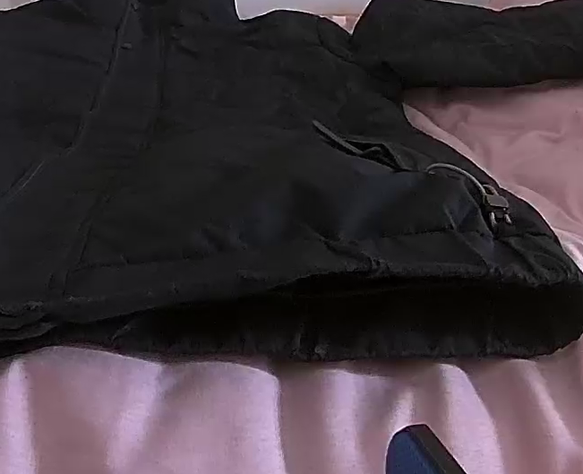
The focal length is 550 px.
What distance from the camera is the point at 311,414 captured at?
0.17 meters

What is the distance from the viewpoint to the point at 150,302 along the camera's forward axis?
178 mm

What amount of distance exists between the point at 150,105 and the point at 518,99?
1.174 feet

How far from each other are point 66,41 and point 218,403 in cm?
56.7

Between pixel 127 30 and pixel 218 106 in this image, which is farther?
pixel 127 30

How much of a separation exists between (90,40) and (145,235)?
0.49 metres

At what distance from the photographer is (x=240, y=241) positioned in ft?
0.67

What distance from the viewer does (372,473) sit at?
15.0 centimetres

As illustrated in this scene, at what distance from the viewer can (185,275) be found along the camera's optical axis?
0.19 meters

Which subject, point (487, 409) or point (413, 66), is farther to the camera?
point (413, 66)

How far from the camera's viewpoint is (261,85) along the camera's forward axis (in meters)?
0.53

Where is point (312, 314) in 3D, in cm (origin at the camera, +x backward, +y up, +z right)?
(-19.0, -2.7, 0.8)

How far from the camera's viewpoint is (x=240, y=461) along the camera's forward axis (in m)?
0.15

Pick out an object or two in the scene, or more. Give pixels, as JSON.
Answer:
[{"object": "jacket", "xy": [114, 182]}]

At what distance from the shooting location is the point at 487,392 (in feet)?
0.58

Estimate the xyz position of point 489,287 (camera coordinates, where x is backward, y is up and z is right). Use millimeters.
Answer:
(-187, -17, 72)

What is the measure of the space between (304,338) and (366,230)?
0.168 feet

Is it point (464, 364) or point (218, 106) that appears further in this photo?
point (218, 106)
